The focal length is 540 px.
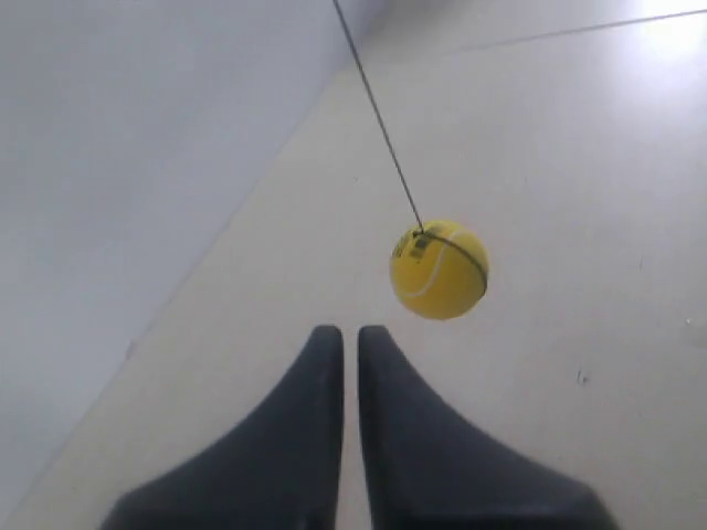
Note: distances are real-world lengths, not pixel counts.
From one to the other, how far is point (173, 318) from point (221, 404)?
0.163 meters

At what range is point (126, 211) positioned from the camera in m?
0.606

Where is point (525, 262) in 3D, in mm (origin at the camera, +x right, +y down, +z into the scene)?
(162, 20, 507)

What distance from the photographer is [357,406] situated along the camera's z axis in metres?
0.093

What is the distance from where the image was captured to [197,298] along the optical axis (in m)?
0.658

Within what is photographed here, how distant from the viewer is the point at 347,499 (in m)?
0.405

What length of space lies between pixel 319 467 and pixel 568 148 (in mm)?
600

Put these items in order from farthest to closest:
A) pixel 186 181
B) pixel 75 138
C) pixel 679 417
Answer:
pixel 186 181 > pixel 75 138 > pixel 679 417

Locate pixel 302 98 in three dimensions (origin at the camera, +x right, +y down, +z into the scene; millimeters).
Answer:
(-79, -228, 876)

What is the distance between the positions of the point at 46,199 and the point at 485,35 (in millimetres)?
667

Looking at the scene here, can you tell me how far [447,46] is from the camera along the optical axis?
2.898 ft

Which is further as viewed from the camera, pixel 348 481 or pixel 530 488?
pixel 348 481

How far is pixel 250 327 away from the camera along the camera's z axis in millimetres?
586

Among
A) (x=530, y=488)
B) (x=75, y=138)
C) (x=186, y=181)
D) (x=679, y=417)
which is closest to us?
(x=530, y=488)

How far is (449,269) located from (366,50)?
758 millimetres

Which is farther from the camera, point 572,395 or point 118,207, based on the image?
point 118,207

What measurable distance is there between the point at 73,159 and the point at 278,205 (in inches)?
10.32

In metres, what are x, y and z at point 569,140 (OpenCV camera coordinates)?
(0.242, -0.111, 0.607)

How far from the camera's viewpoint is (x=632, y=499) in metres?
0.342

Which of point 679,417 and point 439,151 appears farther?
point 439,151

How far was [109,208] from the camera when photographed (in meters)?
0.588

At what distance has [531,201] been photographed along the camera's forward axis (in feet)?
1.838

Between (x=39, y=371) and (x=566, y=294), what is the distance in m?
0.495
